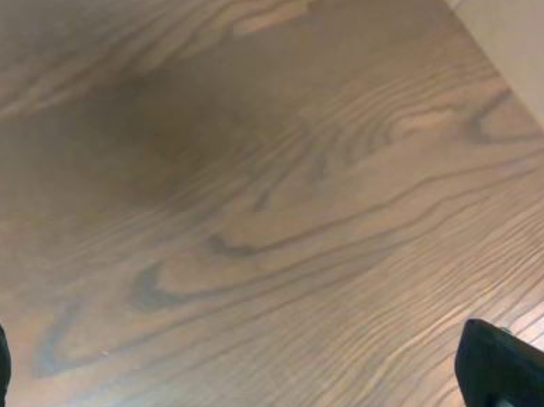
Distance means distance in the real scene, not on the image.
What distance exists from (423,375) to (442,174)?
7.94 inches

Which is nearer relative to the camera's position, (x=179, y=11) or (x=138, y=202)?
(x=138, y=202)

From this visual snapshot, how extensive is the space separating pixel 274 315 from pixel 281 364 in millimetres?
41

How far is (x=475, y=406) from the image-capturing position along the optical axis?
0.09 metres

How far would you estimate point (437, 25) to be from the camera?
560mm

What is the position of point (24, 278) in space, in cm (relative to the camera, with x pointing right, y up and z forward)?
(-20.4, -6.2, 35.9)

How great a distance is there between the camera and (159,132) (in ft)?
1.41

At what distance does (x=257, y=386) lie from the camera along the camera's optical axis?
1.258ft

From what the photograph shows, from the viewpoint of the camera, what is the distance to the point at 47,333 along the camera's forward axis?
0.35 meters

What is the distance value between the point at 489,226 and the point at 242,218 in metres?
0.26

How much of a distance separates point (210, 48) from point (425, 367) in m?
0.37

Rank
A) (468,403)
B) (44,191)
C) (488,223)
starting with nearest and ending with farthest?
(468,403), (44,191), (488,223)

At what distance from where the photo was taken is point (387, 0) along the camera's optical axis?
553 millimetres

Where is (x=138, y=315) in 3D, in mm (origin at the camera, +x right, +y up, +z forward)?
(-112, -94, 375)

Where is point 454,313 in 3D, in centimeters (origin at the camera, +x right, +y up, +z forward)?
(17.1, -10.4, 45.0)

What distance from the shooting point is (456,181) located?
49.6 cm

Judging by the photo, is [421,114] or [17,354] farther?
[421,114]

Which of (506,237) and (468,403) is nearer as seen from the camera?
(468,403)

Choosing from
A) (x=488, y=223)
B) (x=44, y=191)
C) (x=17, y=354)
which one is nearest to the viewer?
(x=17, y=354)

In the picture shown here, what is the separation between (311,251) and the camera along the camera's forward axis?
43.1 cm

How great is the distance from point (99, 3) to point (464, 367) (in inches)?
19.09

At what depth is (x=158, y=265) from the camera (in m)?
0.39

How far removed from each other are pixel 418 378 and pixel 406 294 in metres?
0.07
